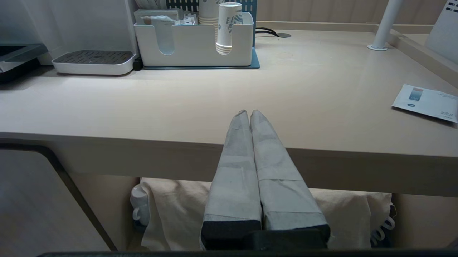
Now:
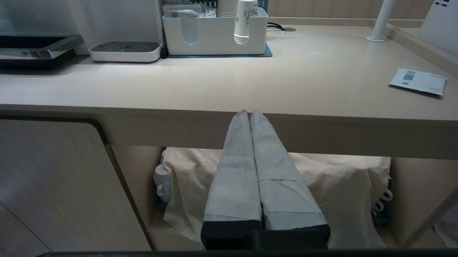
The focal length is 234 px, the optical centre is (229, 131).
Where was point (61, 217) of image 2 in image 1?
[26, 243]
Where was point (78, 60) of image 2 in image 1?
[41, 72]
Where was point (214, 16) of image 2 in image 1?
[192, 23]
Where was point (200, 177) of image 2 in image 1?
[181, 200]
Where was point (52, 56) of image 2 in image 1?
[3, 69]
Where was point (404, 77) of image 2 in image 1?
[410, 97]
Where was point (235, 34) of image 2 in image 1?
[217, 43]
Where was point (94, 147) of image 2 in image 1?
[48, 176]
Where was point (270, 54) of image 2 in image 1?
[258, 65]
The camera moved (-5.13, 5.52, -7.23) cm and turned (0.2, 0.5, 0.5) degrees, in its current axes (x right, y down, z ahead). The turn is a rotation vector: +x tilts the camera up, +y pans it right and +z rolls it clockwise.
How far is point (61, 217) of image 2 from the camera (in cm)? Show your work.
Same point in image 1: (26, 243)
Lens distortion: small
Corrected for the turn = (26, 243) rotated by (-0.2, -0.5, -0.5) degrees = (23, 247)
Parallax in x = 23 − 61 = -38 px
Pixels from centre = 23 − 229 = -206 px
Depth = (focal length × move right − pixels from centre × move ahead) ÷ parallax = (234 × (-5.13) − (-206) × (-7.23)) ÷ (-38) = (-1200.42 − 1489.38) ÷ (-38) = -2689.8 ÷ (-38) = 70.8 cm
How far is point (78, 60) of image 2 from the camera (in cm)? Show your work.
Same point in image 1: (41, 72)
Lens distortion: small
Corrected for the turn = (41, 72) rotated by (-0.2, -0.5, -0.5) degrees = (37, 74)
Parallax in x = 37 − 78 = -41 px
Pixels from centre = 37 − 229 = -192 px
Depth = (focal length × move right − pixels from centre × move ahead) ÷ parallax = (234 × (-5.13) − (-192) × (-7.23)) ÷ (-41) = (-1200.42 − 1388.16) ÷ (-41) = -2588.58 ÷ (-41) = 63.1 cm
